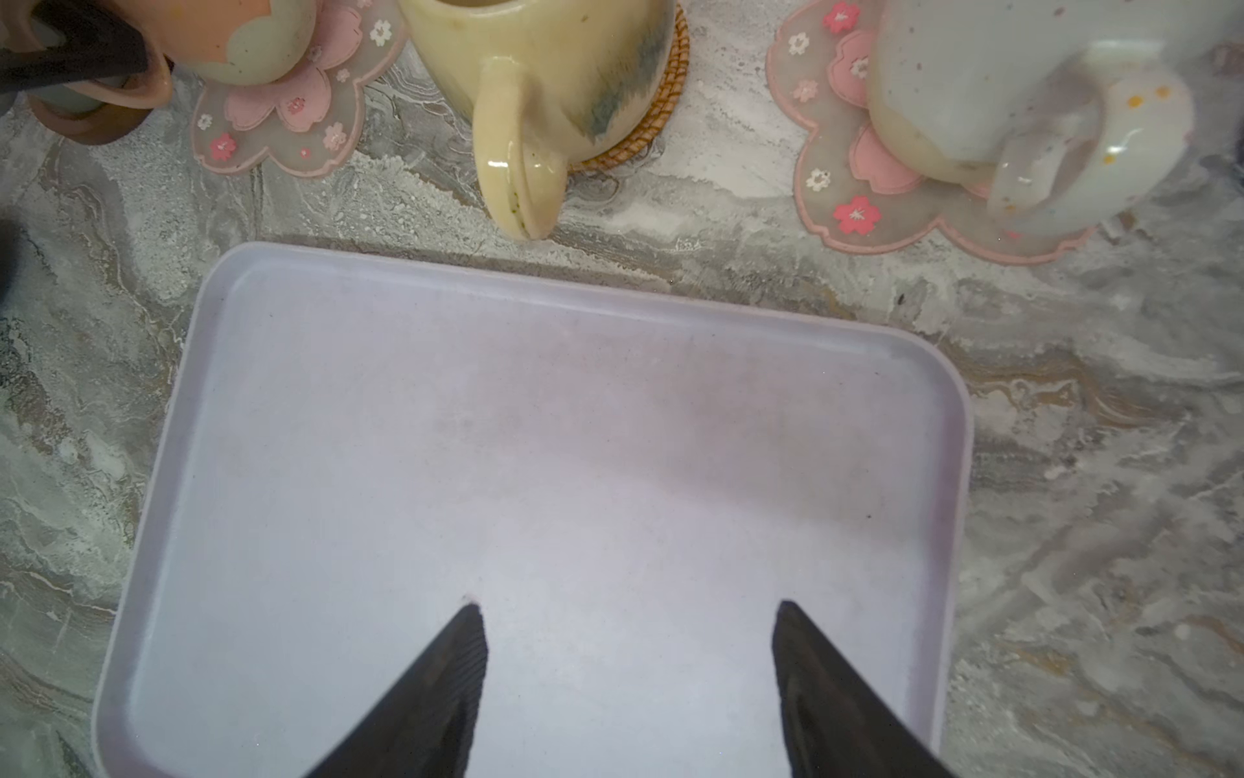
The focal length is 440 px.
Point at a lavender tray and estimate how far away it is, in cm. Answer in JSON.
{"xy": [539, 439], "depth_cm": 20.8}
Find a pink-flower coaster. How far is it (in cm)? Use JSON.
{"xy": [289, 115], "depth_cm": 25.9}
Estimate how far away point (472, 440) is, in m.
0.21
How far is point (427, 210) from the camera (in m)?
0.24
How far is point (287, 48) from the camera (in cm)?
24.0
